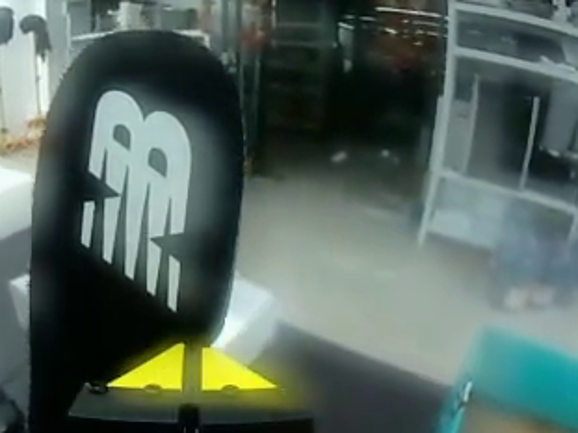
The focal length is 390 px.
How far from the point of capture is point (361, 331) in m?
1.901

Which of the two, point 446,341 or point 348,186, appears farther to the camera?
point 348,186

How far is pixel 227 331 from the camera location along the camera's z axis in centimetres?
54.5

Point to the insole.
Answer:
(136, 218)

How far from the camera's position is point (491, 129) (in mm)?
2413

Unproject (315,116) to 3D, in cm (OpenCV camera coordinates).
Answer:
(27.0, -94.8, 368.2)

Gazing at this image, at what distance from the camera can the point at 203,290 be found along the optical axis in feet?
0.393

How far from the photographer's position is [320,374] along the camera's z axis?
0.614 m

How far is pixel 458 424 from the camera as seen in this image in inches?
13.69

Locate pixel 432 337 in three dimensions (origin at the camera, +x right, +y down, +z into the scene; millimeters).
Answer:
(766, 614, 1886)

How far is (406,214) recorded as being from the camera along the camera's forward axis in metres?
3.312

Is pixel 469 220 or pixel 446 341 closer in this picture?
pixel 446 341

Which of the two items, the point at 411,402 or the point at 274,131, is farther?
the point at 274,131

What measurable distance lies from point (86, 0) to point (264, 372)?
527.2 centimetres

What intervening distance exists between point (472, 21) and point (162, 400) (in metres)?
2.828

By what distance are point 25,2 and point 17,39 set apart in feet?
1.617

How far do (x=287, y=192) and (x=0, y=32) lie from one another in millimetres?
3527

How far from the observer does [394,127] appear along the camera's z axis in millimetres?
3252
